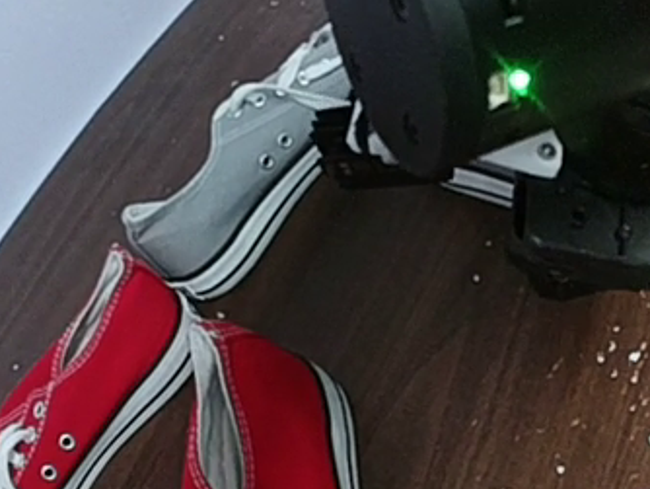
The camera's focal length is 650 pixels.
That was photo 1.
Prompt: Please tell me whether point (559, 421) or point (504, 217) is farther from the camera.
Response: point (504, 217)

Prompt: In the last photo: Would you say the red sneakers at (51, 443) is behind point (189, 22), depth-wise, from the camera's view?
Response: Nope.

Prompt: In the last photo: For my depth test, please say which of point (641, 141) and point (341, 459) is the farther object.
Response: point (341, 459)

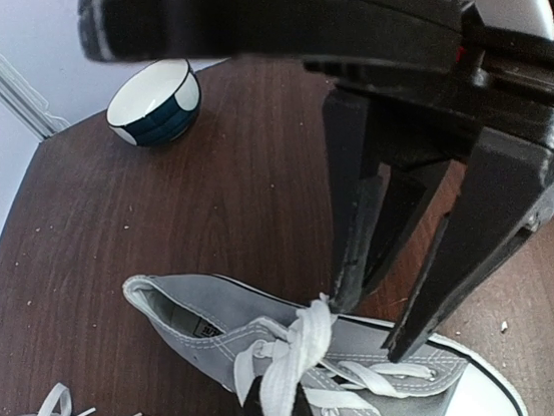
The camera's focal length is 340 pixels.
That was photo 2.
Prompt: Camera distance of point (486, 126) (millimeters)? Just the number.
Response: 66

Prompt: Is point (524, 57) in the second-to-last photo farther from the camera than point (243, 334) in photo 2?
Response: Nope.

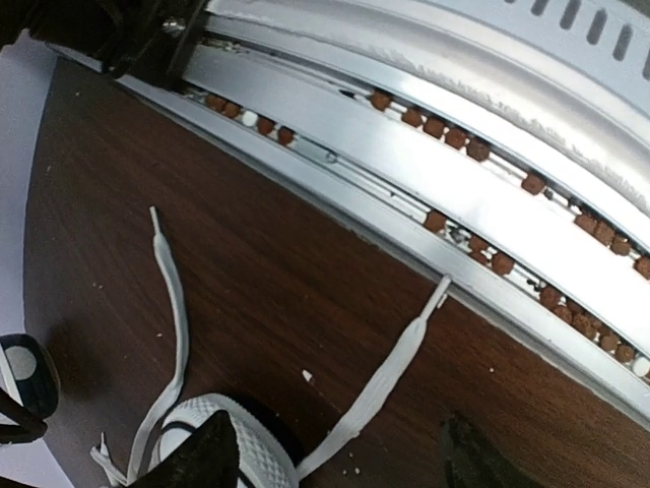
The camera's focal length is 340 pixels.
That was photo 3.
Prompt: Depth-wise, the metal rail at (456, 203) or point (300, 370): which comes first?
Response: metal rail at (456, 203)

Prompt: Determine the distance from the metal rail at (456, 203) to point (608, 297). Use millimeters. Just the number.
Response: 65

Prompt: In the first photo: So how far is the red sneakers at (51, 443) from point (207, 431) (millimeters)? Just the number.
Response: 113

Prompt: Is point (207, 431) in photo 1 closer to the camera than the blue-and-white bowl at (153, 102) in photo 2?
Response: Yep.

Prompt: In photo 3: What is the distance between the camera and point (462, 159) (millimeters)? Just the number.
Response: 108

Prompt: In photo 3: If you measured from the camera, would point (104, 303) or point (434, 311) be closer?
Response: point (434, 311)

